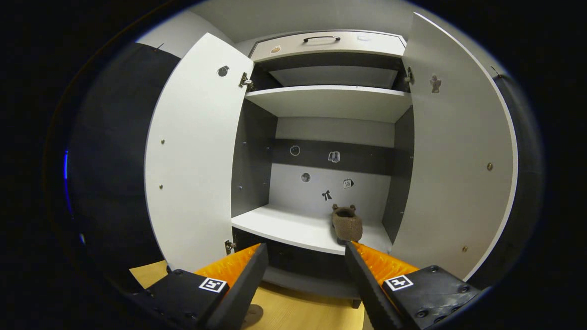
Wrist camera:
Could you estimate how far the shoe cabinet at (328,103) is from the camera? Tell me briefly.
From the lens, the shoe cabinet at (328,103) is about 48.0 cm away.

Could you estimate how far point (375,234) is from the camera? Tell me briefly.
Point (375,234) is at a depth of 41.2 cm.

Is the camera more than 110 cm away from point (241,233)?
no

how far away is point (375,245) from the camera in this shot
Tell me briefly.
Point (375,245) appears at a camera distance of 33.7 cm.

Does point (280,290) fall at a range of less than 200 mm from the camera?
no

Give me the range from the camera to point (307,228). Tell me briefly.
In this image, the depth of point (307,228) is roughly 46.1 cm.

